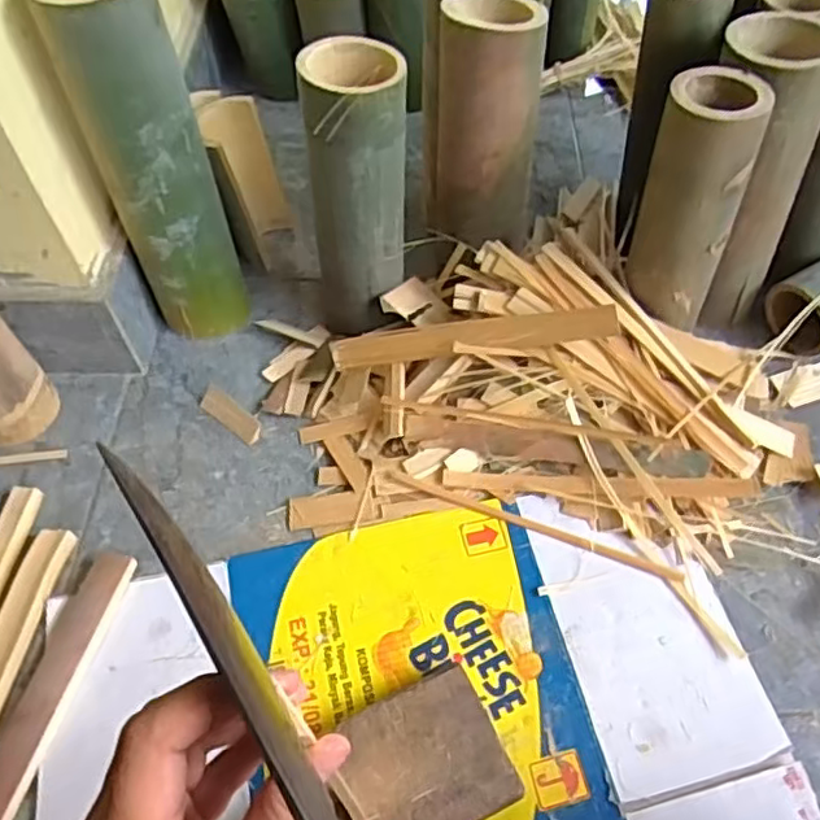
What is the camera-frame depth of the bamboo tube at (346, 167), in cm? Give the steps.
Opposite edges: (351, 35), (351, 334)
Physical size across the line of sight: about 27.4 cm
Size in pixels = 334 - 35 = 299 px
Focal length: about 760 px
Depth = focal length * physical size / size in pixels = 760 * 27.4 / 299 = 69.6 cm
